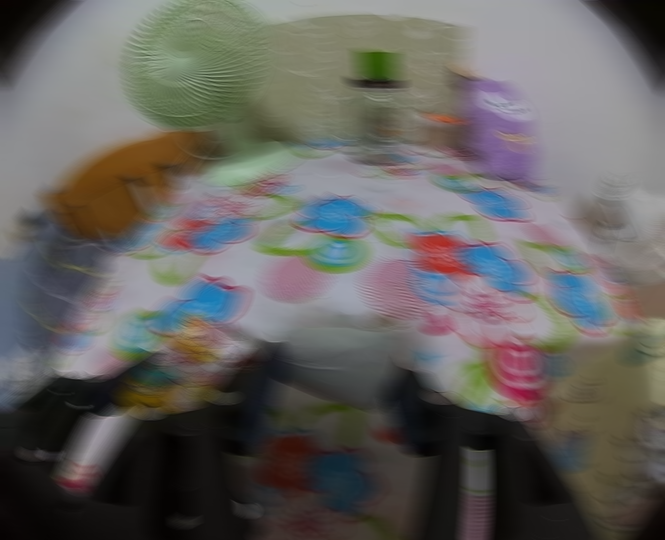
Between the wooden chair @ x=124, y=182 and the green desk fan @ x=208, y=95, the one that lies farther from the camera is the wooden chair.
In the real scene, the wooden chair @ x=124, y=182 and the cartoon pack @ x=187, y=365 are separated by 76.3 cm, point to point.
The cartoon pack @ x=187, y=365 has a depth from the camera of 10.9 cm.
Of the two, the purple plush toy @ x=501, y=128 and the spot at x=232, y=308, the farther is the purple plush toy @ x=501, y=128.
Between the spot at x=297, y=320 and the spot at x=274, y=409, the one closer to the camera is the spot at x=274, y=409.
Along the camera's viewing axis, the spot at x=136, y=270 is 25.1 cm out.
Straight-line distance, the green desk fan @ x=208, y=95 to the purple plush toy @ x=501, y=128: 44.0 cm.
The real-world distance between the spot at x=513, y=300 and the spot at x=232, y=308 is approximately 23.9 cm.
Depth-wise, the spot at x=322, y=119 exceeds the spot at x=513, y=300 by 26.5 cm.
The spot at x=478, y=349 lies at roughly 15.7 cm from the camera.
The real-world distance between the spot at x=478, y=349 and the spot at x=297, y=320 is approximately 13.5 cm.
